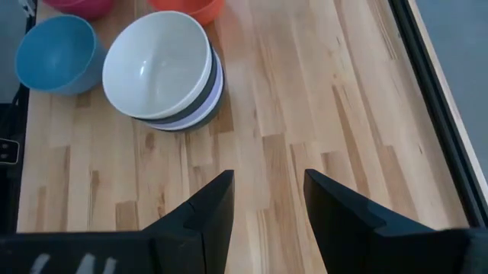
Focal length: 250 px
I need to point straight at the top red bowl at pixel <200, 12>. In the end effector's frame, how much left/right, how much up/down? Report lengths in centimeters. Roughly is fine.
Left 9 centimeters, up 11 centimeters.
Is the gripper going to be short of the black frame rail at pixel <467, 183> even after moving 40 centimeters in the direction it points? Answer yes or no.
No.
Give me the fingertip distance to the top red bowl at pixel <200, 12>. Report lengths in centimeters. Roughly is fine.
40 centimeters.
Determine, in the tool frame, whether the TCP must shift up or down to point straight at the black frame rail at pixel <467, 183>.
Down.
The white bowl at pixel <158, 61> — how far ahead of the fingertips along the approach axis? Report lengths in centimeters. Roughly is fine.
31 centimeters.
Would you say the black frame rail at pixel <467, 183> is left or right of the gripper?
Right.
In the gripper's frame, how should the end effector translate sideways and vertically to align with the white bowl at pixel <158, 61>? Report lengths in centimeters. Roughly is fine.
Left 15 centimeters, up 3 centimeters.
